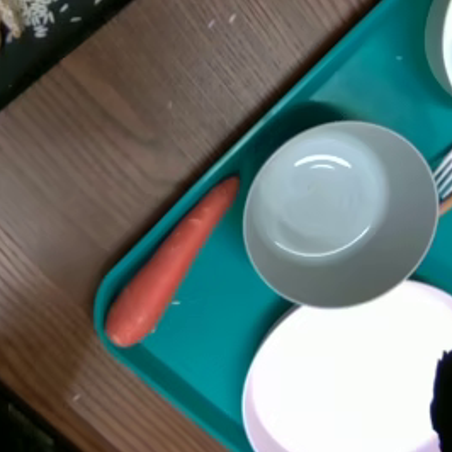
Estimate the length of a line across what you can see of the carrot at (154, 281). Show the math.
Actual span ~ 12.0 cm
Opposite edges: (115, 344), (213, 189)
Span in pixels = sqrt((213 - 115)**2 + (344 - 189)**2) = 183 px
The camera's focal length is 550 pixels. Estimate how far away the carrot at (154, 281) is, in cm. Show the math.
Depth = focal length * actual span / span in pixels = 550 * 12.0 / 183 = 36.1 cm
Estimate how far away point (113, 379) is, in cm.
40.6
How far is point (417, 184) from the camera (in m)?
0.341
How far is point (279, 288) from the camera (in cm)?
34.7
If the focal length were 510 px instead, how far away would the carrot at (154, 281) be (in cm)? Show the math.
Depth = focal length * actual span / span in pixels = 510 * 12.0 / 183 = 33.4 cm
